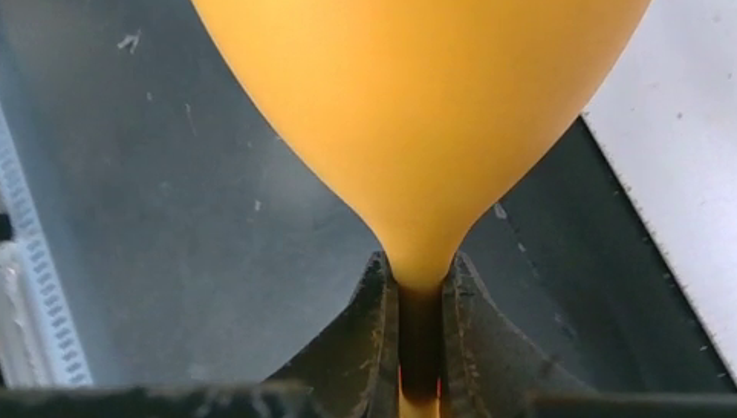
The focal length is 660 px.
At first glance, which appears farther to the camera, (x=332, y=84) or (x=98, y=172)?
(x=98, y=172)

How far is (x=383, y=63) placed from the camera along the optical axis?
8.6 centimetres

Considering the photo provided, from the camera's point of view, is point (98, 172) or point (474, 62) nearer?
point (474, 62)

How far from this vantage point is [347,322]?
0.102 metres

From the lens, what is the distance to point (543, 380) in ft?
0.254

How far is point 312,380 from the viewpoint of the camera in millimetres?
81

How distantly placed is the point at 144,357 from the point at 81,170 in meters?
0.171

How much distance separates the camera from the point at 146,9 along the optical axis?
0.537 m

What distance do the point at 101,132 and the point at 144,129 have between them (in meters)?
0.054

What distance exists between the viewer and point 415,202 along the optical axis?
100 mm

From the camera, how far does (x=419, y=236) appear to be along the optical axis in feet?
0.347

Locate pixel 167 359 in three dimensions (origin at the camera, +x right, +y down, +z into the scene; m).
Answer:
(-0.155, 0.116, 0.534)

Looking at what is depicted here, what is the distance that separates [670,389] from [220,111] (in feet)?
1.150

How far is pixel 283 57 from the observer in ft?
0.297

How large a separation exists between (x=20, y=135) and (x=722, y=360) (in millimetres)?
614

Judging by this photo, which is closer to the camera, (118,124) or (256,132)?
(256,132)

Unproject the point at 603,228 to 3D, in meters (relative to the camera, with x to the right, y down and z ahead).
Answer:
(0.123, 0.010, 0.336)

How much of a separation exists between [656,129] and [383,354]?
0.902 feet

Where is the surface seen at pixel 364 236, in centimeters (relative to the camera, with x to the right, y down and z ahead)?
(-0.1, 1.7, 42.3)

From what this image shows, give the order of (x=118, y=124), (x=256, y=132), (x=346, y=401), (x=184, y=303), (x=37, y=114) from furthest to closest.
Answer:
(x=37, y=114)
(x=118, y=124)
(x=184, y=303)
(x=256, y=132)
(x=346, y=401)

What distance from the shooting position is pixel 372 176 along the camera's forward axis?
0.098 metres

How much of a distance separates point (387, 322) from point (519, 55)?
0.044 metres

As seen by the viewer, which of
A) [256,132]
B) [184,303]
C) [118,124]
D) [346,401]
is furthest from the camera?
[118,124]
